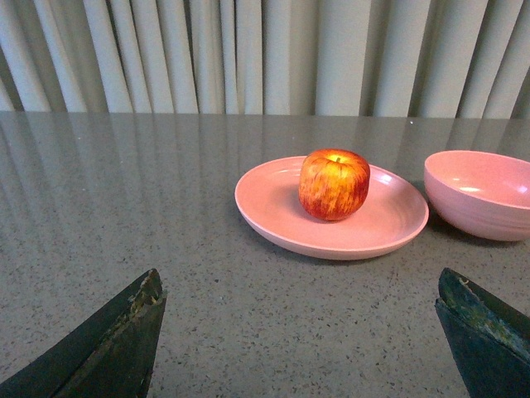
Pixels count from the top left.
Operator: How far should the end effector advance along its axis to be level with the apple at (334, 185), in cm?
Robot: 19 centimeters.
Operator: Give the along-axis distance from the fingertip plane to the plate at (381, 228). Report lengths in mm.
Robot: 193 millimeters.
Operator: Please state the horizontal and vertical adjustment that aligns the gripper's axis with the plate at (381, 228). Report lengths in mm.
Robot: 107 millimeters right and 115 millimeters down.
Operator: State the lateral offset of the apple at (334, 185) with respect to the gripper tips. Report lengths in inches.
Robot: 2 inches right.
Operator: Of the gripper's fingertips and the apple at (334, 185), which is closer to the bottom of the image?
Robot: The gripper's fingertips.
